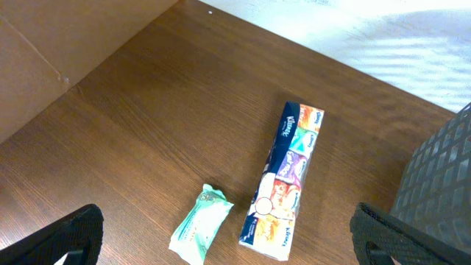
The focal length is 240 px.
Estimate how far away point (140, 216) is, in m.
0.418
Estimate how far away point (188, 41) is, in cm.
62.0
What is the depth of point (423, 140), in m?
0.477
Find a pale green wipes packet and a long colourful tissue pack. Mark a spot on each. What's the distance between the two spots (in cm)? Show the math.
Pale green wipes packet: at (193, 235), depth ≈ 37.2 cm
Long colourful tissue pack: at (267, 232), depth ≈ 34.9 cm
Difference across the image ≈ 11.3 cm
Depth difference = 37.2 - 34.9 = 2.3 cm
Distance = √(difference across the image² + depth difference²) = √(11.3² + 2.3²) = 11.5 cm
